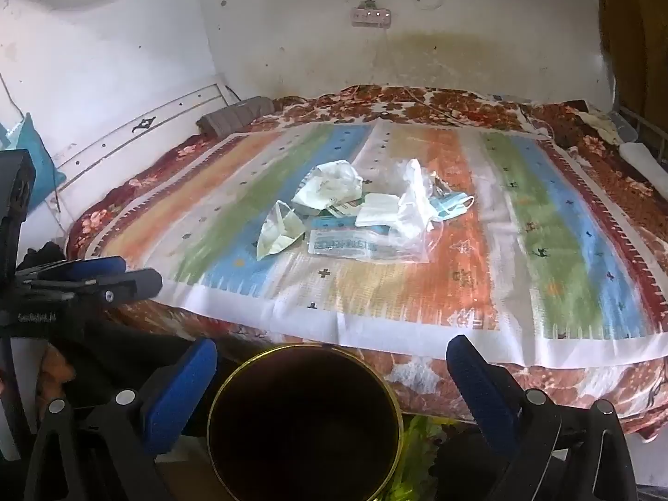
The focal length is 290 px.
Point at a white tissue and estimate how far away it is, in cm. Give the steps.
Location: (283, 226)
Opposite edges: (263, 257), (294, 211)
Size in the image = sqrt((294 - 263)**2 + (257 - 211)**2) = 55 px
Real size ~ 9.2 cm
Depth = focal length * real size / size in the image = 290 * 9.2 / 55 = 48.5 cm
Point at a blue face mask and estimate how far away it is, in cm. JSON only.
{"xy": [456, 203], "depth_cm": 46.6}
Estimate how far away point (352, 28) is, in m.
1.012
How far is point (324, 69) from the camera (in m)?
1.209
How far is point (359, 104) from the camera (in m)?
1.149
